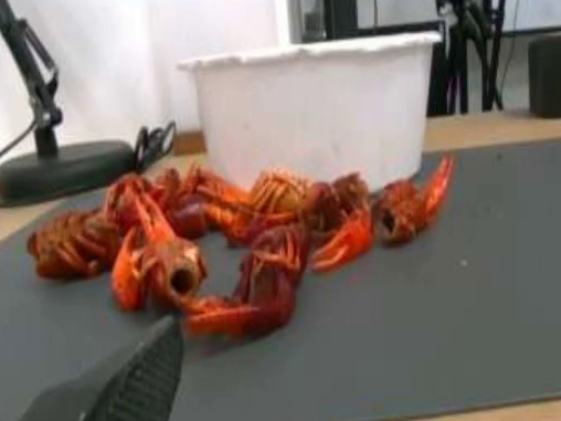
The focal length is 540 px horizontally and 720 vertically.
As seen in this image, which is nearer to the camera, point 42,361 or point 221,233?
point 42,361

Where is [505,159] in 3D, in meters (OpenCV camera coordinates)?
(0.208, -0.036, 0.481)

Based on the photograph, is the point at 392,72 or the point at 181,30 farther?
the point at 181,30

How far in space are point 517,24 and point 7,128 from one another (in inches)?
88.34

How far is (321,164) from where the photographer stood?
40.7 cm

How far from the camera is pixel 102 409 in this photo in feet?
0.30

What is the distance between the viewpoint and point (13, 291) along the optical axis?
34.9 centimetres

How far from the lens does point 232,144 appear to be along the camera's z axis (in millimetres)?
429

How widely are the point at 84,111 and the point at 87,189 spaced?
21.7 cm

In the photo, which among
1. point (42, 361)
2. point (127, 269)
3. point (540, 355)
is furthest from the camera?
point (127, 269)

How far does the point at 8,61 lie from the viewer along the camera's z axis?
78.3 centimetres

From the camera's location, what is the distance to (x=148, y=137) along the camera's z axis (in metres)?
0.71

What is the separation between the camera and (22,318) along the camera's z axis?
308 mm

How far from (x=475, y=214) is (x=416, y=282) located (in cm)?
10.8

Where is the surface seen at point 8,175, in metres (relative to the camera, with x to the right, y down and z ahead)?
(-0.273, -0.025, 0.593)

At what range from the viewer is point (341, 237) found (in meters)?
0.31

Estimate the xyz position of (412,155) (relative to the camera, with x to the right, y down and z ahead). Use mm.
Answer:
(111, -34, 446)

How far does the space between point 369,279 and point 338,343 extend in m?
0.06

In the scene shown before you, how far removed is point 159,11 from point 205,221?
1.319 ft

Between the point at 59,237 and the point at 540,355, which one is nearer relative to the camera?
the point at 540,355

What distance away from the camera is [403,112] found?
42.0cm

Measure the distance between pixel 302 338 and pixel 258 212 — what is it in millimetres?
148

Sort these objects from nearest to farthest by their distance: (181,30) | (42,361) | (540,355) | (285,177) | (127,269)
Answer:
(540,355) < (42,361) < (127,269) < (285,177) < (181,30)
